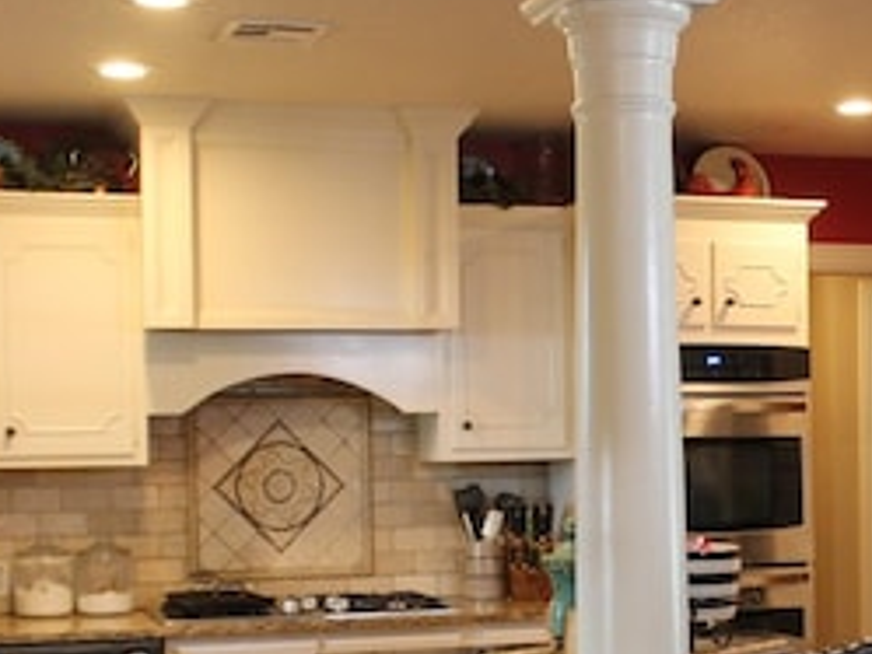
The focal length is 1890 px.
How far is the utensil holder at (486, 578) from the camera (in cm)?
640.2
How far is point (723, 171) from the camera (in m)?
6.398
